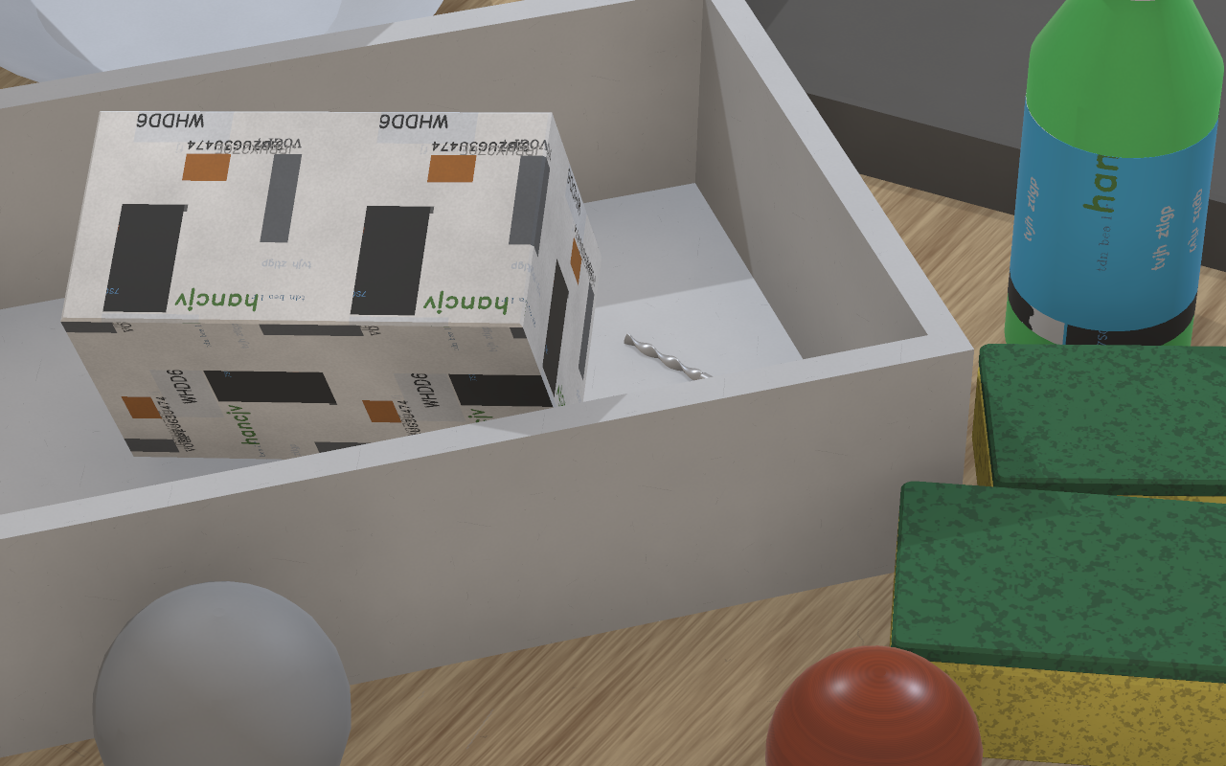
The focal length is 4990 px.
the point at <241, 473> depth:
1.31 m
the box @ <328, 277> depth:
1.35 m
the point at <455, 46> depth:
1.49 m
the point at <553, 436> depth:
1.33 m
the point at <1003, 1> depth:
1.63 m
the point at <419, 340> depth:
1.34 m
